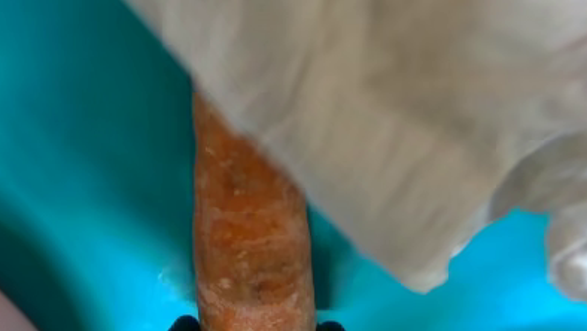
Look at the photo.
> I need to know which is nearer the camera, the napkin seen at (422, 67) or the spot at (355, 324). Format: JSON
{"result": "napkin seen at (422, 67)"}
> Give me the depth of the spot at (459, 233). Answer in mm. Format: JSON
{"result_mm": 77}
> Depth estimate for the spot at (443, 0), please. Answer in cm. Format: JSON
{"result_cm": 6.3}
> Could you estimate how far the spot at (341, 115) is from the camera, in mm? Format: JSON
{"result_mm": 70}
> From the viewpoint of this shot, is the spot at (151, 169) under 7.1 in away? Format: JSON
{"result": true}
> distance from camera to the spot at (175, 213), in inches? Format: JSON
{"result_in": 3.6}
